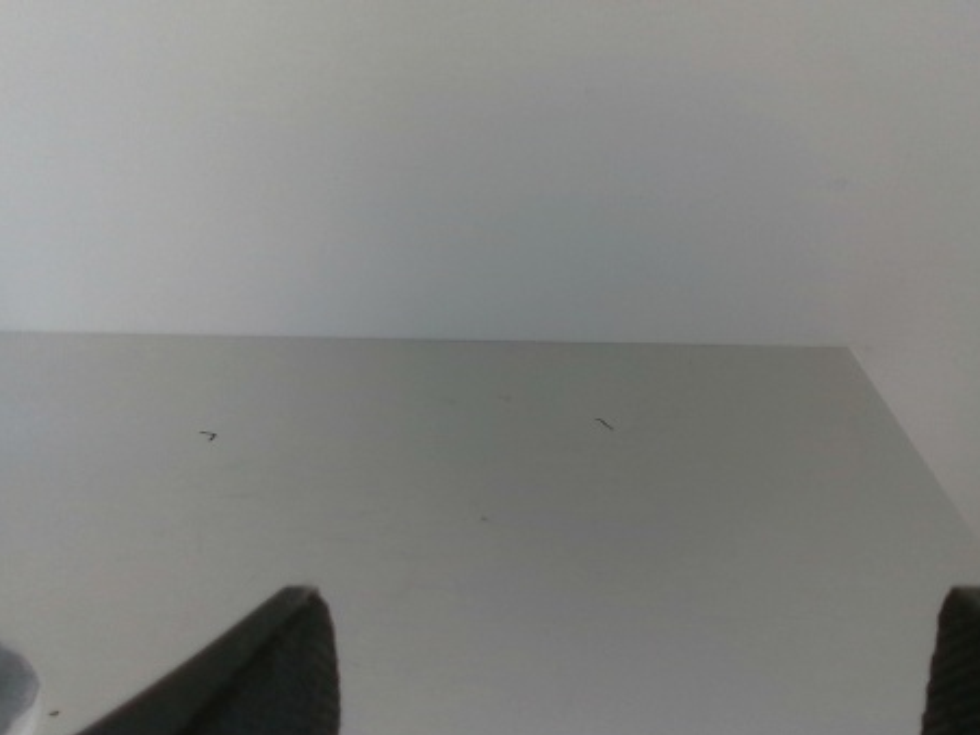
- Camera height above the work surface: 9.6 in.
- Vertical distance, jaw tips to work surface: 6.5 in.
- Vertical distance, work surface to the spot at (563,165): 4.8 in.
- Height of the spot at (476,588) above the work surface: 0.0 in.
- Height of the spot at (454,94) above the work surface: 6.4 in.
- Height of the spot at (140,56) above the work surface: 7.0 in.
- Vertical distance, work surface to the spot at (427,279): 1.7 in.
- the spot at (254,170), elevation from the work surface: 4.4 in.
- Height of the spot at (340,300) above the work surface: 1.1 in.
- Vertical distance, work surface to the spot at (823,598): 0.0 in.
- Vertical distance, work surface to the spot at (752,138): 5.5 in.
